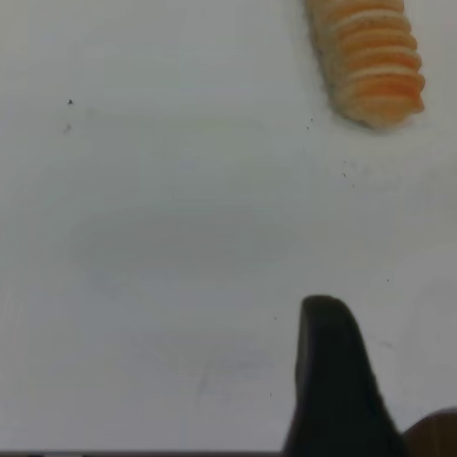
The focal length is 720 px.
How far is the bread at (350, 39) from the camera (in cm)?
48.0
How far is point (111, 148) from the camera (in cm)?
48.2
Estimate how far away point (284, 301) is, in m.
0.44
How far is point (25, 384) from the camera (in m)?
0.41
